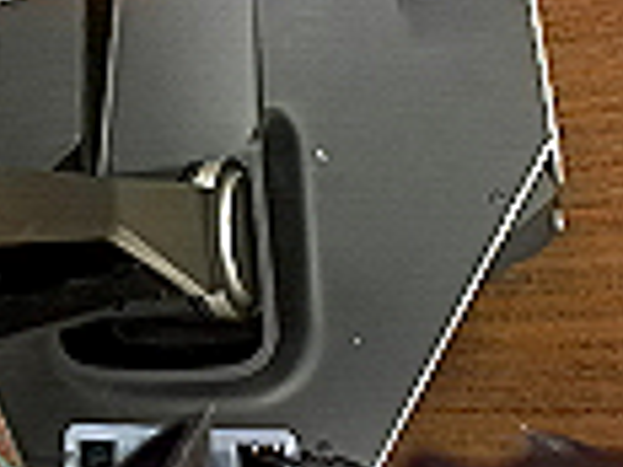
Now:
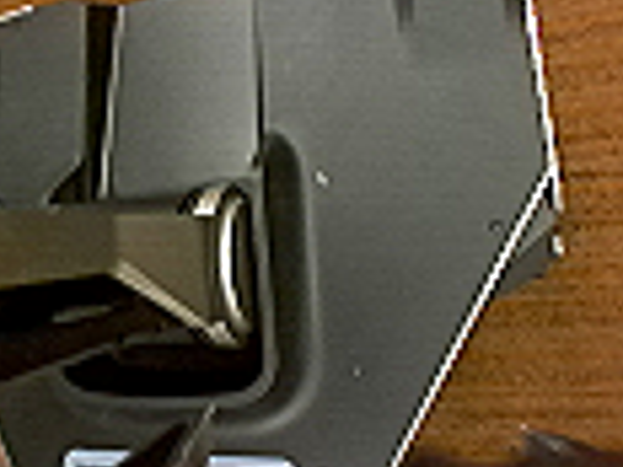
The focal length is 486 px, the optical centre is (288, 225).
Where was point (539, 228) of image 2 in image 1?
[539, 200]
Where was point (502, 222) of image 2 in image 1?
[502, 195]
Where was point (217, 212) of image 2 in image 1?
[217, 183]
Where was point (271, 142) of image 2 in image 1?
[270, 116]
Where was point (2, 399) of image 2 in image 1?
[2, 372]
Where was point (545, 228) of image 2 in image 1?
[545, 201]
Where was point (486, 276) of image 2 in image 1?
[486, 248]
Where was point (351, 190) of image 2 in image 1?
[351, 164]
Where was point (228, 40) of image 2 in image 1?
[227, 18]
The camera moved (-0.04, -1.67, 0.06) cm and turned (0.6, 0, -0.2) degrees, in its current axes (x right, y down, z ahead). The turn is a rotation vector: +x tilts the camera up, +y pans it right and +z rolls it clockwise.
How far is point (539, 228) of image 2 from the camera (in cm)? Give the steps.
Same point in image 1: (539, 200)
Lens distortion: small
With the camera's turn undone = (539, 200) rotated by (-0.6, 0, 0.2) degrees = (539, 206)
Disparity in y = 206 − 228 = -22 px
Pixels from centre = 206 − 225 = -19 px
Depth = (focal length × move down − pixels from centre × move ahead) ÷ disparity = (486 × (-1.67) − (-19) × 0.06) ÷ (-22) = (-811.62 − (-1.14)) ÷ (-22) = -810.48 ÷ (-22) = 36.8 cm
